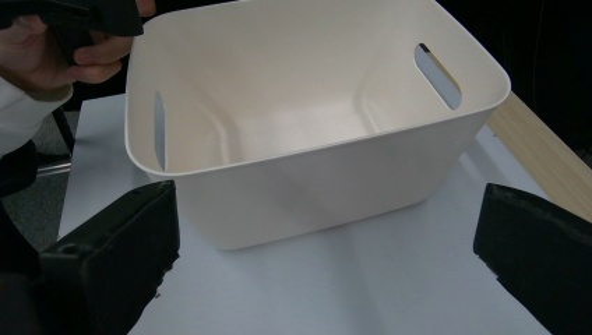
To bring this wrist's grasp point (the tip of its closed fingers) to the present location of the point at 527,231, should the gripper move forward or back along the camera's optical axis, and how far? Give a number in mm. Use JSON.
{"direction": "back", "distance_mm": 48}

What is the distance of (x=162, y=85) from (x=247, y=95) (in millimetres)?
107

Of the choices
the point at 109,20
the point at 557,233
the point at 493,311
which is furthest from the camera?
the point at 493,311

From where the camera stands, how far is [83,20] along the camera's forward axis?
0.541 feet

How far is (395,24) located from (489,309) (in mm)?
292

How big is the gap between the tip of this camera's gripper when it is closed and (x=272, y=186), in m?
0.091

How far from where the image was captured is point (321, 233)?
30.4 centimetres

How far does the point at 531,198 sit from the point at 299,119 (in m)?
0.335

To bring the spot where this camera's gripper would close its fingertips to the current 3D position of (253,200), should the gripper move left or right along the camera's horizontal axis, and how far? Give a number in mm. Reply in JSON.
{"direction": "left", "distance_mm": 38}

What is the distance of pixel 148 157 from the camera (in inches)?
7.85

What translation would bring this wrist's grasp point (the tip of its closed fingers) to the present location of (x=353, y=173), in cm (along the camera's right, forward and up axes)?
(3.3, 10.3, 0.2)

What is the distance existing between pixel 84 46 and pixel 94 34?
1.3 centimetres

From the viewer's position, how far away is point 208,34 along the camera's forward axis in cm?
29.0

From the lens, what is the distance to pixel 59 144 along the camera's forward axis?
1129mm

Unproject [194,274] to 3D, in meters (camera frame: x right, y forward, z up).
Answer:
(-0.094, 0.282, -0.100)

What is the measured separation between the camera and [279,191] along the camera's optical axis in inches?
8.27

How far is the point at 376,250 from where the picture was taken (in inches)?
11.62

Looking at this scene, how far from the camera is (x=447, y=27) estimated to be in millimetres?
257

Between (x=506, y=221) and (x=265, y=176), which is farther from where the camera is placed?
(x=265, y=176)

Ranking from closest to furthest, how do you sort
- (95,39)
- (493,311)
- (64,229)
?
(95,39), (493,311), (64,229)

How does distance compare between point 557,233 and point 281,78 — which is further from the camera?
point 281,78

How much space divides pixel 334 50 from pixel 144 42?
198mm

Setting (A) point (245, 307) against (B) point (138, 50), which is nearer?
(B) point (138, 50)

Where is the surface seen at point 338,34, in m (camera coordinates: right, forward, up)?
(0.047, 0.332, 0.146)

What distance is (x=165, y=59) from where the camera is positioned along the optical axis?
277 millimetres

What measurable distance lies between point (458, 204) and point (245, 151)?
0.246 meters

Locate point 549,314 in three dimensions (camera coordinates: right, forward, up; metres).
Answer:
(0.052, 0.062, -0.030)
